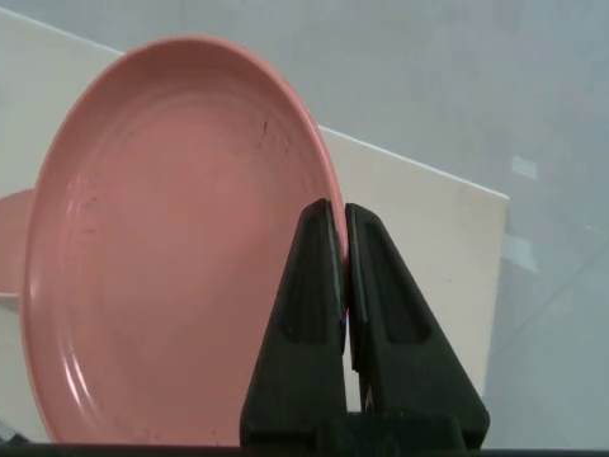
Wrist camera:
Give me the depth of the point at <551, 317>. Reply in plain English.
The camera is 0.813 meters from the point at <551, 317>.

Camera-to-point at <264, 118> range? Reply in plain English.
Approximately 0.144 meters.

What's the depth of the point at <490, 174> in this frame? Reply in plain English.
That's 0.676 meters.

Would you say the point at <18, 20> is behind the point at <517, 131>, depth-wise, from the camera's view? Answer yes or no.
Yes

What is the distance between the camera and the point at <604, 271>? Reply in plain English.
I'd say 0.703 meters.

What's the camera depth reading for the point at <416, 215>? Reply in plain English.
0.655 meters.

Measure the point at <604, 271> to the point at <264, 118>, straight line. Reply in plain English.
The distance is about 0.777 meters.

